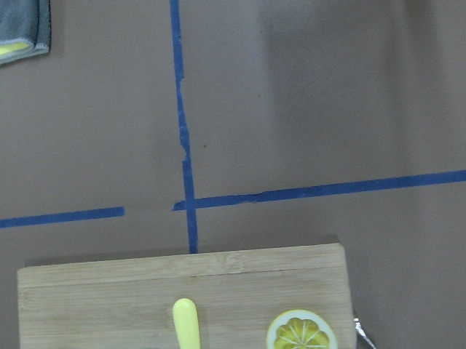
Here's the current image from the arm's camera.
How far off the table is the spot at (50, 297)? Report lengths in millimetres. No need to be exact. 15 mm
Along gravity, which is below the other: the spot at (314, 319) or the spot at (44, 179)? the spot at (44, 179)
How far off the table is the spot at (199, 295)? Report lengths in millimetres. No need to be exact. 17 mm
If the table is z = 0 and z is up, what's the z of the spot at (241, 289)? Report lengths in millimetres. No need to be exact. 17 mm
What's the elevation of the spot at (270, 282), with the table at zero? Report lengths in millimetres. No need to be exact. 17 mm
